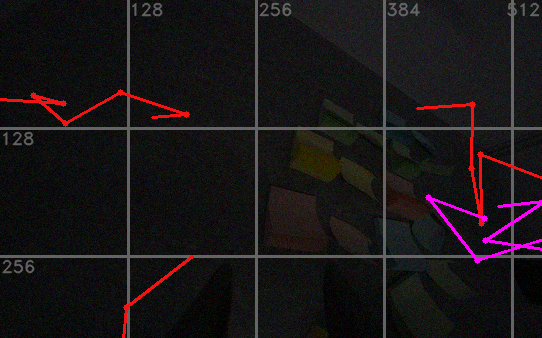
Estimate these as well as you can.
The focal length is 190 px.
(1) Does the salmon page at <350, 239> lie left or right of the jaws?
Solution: Right.
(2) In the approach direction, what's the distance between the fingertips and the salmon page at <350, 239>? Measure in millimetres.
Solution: Around 157 mm.
